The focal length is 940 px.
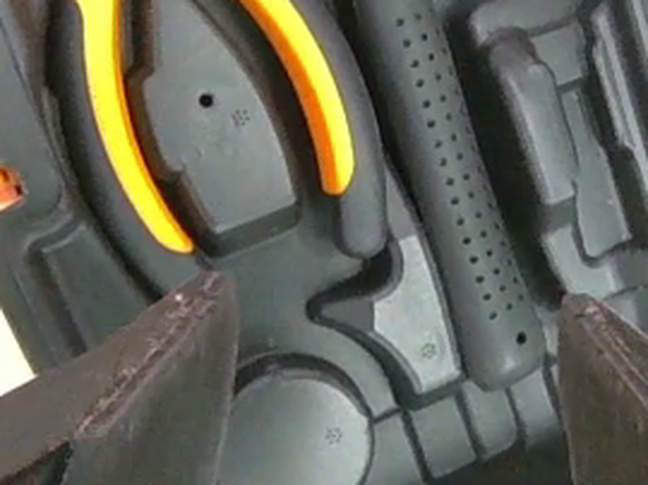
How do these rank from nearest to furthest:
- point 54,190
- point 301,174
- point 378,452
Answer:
point 54,190
point 301,174
point 378,452

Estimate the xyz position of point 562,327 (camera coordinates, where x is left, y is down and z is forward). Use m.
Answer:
(-0.038, 0.014, 0.149)

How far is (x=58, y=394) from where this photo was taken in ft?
0.324

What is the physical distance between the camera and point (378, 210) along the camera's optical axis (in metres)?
0.195

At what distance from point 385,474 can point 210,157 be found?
84 mm

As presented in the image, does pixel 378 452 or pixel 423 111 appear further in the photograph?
pixel 378 452

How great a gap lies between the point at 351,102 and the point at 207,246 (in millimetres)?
41

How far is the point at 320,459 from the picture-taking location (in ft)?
0.668

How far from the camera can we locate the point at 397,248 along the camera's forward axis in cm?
20.2

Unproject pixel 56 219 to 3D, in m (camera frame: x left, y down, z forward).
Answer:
(0.048, -0.004, 0.174)

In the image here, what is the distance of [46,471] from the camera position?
0.078m

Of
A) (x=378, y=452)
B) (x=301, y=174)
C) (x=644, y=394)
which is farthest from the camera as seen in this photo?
(x=378, y=452)

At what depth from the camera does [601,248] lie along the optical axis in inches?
8.05

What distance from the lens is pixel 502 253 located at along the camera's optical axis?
20.2 centimetres

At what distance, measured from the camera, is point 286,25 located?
0.604 feet

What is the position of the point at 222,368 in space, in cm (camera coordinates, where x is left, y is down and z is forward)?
(1.5, 1.9, 14.5)

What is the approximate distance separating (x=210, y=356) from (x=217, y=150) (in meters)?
0.064

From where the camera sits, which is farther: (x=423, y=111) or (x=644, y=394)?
(x=423, y=111)

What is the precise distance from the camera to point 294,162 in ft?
0.636

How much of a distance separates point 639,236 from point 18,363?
0.138m

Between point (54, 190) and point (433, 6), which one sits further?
point (433, 6)

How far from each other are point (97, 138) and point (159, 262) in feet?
0.086

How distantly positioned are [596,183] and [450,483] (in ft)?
0.252
